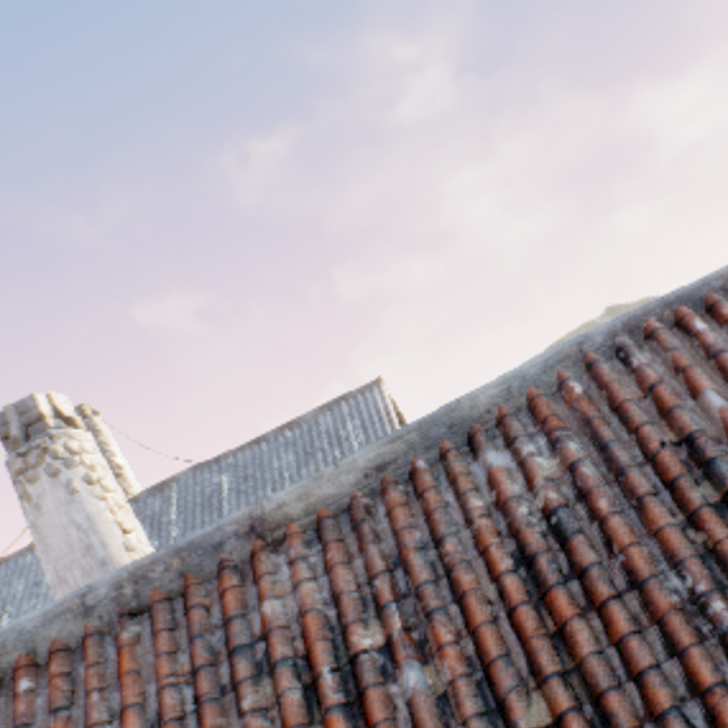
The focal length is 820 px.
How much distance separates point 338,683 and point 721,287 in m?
3.09

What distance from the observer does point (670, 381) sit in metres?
4.35

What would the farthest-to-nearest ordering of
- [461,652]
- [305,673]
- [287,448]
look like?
1. [287,448]
2. [305,673]
3. [461,652]

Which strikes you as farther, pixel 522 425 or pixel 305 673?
pixel 522 425

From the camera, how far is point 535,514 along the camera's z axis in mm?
4152

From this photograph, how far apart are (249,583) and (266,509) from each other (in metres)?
0.43

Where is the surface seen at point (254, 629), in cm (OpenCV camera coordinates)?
(-56, 143, 445)

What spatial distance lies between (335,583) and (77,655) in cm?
157

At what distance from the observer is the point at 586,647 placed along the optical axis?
3502 mm

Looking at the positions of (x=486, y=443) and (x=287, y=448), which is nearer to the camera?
(x=486, y=443)

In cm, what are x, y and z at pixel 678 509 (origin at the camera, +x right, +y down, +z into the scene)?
(156, 73, 381)

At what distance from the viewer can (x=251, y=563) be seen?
4.78 metres

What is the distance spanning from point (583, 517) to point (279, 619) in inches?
66.5

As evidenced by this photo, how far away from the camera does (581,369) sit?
467cm

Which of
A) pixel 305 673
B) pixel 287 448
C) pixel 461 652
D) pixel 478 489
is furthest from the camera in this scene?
pixel 287 448

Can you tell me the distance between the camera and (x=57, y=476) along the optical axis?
7.71 metres

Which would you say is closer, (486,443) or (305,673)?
(305,673)

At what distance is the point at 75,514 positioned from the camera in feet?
25.0

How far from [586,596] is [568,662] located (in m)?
0.34

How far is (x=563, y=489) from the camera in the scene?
4.18m

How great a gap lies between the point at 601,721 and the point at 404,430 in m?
2.06

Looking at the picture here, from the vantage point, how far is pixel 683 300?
464 cm

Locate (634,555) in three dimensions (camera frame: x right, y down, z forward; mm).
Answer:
(1300, 924, 3697)
